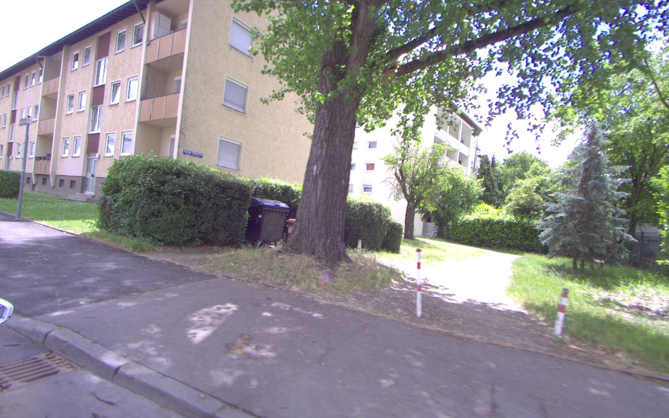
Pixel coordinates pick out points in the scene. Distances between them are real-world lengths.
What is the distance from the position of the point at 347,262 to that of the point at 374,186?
114 feet

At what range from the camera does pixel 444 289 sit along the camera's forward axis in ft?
25.2

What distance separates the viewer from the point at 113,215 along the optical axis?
840cm

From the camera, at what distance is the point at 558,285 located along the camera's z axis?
29.3 feet

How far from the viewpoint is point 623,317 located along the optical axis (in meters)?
6.19

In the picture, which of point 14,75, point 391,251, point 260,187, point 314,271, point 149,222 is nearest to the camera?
point 314,271

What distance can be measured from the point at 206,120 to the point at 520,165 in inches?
1690

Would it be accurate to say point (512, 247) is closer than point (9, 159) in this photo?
Yes

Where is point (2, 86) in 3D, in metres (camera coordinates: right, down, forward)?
(-31.59, -12.02, 32.60)

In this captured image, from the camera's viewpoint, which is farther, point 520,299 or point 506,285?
point 506,285

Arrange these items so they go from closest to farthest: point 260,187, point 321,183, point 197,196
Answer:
point 321,183 → point 197,196 → point 260,187

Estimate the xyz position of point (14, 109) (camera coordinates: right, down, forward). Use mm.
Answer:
(-28721, -9387, 30746)

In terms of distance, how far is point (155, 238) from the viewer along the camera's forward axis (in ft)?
25.9

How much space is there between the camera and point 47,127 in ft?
79.3

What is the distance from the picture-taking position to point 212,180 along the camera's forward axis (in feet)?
28.4

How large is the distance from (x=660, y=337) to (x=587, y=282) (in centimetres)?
706

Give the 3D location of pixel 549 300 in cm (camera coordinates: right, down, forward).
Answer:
(449, 166, 723)

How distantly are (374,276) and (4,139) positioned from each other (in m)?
40.1

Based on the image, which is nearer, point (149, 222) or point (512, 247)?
point (149, 222)

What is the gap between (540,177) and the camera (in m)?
29.2

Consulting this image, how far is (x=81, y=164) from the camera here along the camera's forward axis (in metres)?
20.9

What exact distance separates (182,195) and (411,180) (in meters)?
16.3

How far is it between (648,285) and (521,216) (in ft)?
57.3
